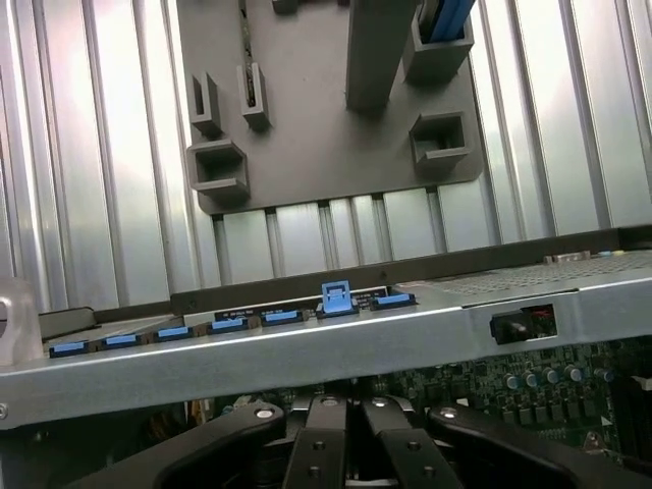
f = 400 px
(1) How far off is the surface at column 493, row 432 from whoever took this picture in inches? A rough figure will do.
Solution: 4 inches
(2) What's the distance from my viewpoint to the surface at column 112, row 143 in inches? A rough figure will do.
Solution: 12 inches
(3) Give me the range from the camera to the surface at column 333, row 473. Measure in inches. A rough figure will do.
Solution: 3 inches
(4) Pick the farther one: the surface at column 341, row 270 or the surface at column 140, row 370.
Solution: the surface at column 341, row 270
(5) distance from camera to the surface at column 109, row 372 in inches? A rough figure will do.
Solution: 5 inches
(6) Guess how far the surface at column 415, row 121 is from the lens. Measure in inches. A rough figure will do.
Solution: 12 inches
(7) Distance between the surface at column 109, row 372 and the surface at column 415, row 121 please
Measure in inches. A rough figure will do.
Solution: 10 inches
